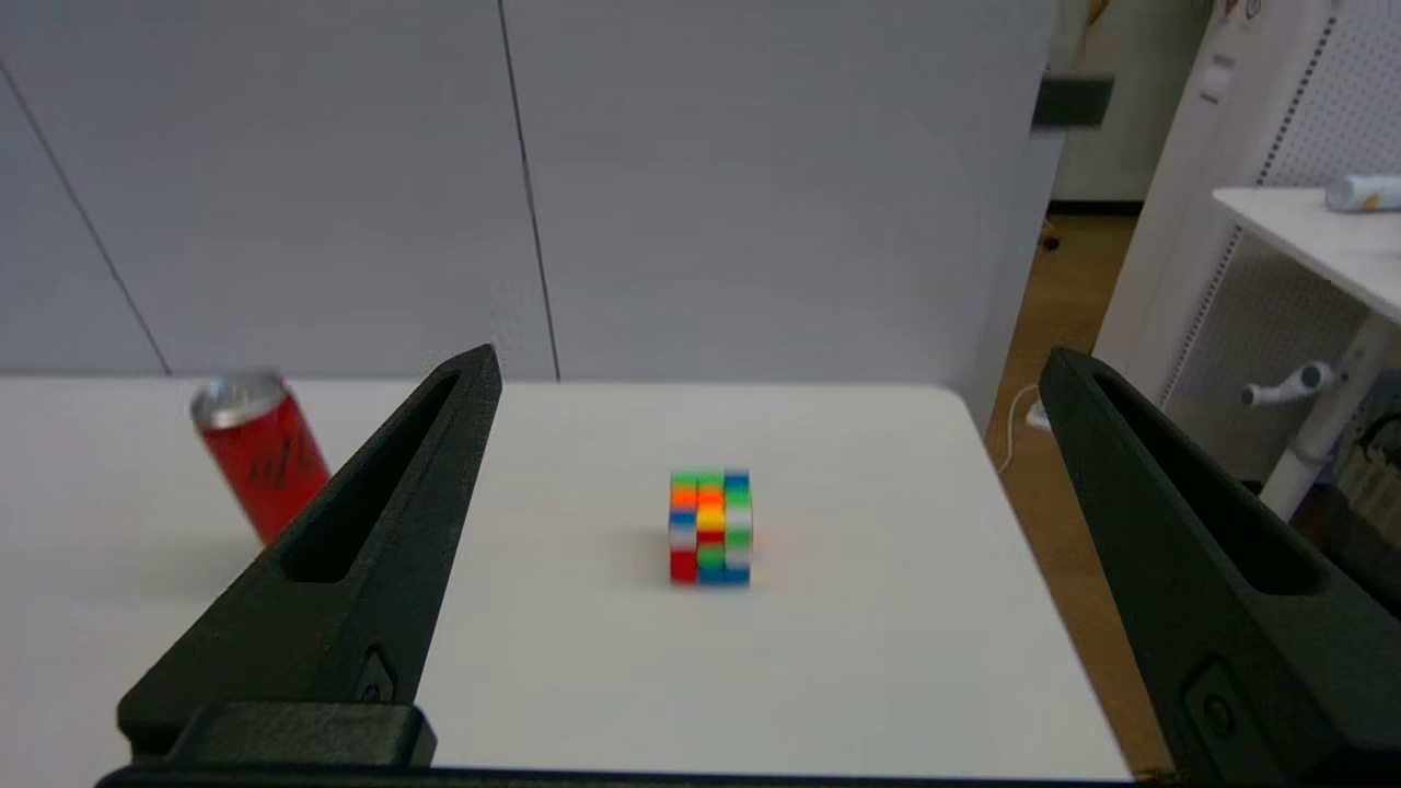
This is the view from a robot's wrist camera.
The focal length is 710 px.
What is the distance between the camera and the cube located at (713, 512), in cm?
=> 49.2 centimeters
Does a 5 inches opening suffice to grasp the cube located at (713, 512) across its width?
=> yes
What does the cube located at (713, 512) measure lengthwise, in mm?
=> 83 millimeters
